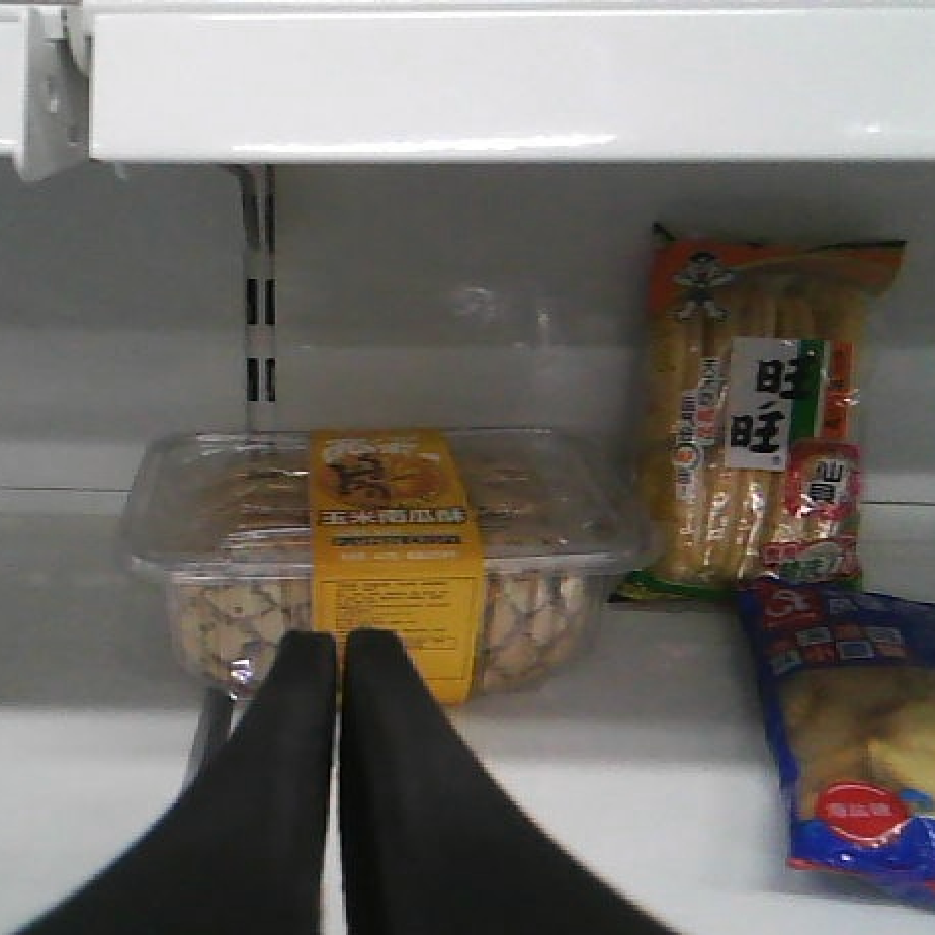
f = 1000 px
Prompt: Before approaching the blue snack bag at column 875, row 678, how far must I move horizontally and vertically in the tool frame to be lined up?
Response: right 0.234 m, then down 0.176 m

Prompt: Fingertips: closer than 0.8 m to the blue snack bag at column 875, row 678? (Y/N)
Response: Y

